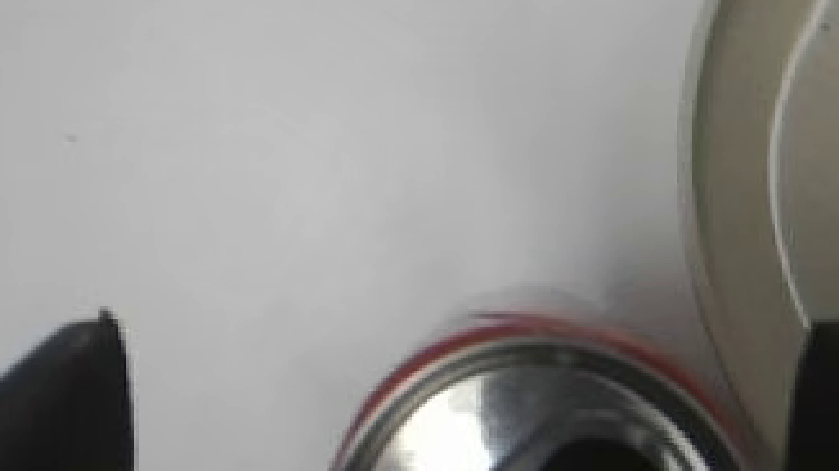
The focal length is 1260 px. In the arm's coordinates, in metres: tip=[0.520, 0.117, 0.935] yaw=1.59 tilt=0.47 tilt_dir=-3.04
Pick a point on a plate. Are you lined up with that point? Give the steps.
Plate: pixel (750, 21)
Going straight down, the gripper lands at: (477, 320)
Error right in the picture ≈ 0.054 m
Error up in the picture ≈ 0.060 m
Picture right, in the arm's axes = (cos(yaw), sin(yaw)) = (cos(1.59), sin(1.59)) = (-0.019, 1.000)
Picture up, in the arm's axes = (-sin(yaw), cos(yaw)) = (-1.000, -0.019)
Move = error right * picture right + error up * picture up = 0.054 * (-0.019, 1.000) + 0.060 * (-1.000, -0.019) = (-0.061, 0.053) m
New position = tip + move = (0.520, 0.117) + (-0.061, 0.053) = (0.459, 0.170) m
Length of the move = sqrt((-0.061)^2 + 0.053^2) = 0.081 m
Lined up (within 0.02 m)? 0.081 >= 0.02, so no
